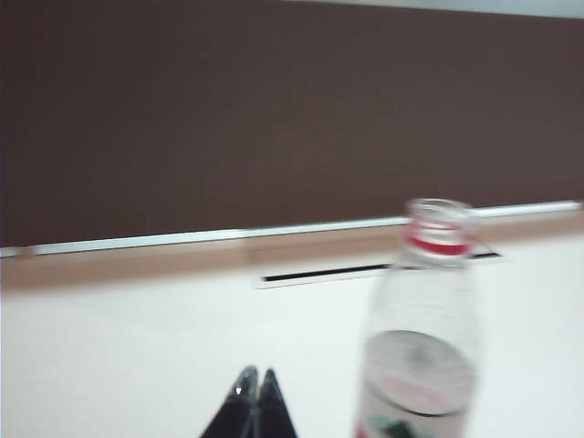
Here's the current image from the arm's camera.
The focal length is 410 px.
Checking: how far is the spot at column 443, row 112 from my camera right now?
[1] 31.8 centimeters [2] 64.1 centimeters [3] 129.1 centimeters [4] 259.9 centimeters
[2]
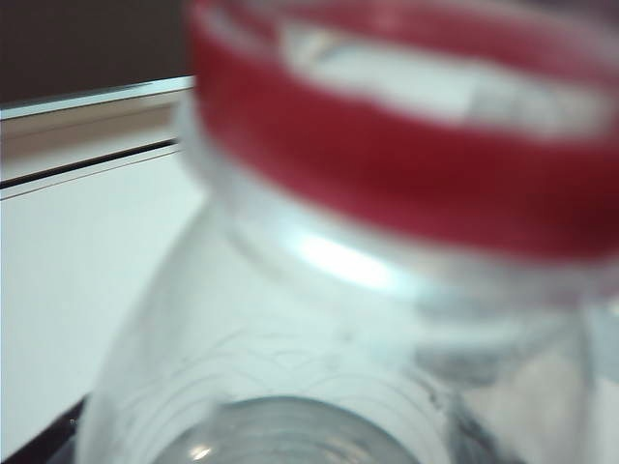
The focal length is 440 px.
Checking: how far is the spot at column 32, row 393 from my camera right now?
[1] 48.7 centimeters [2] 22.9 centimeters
[2]
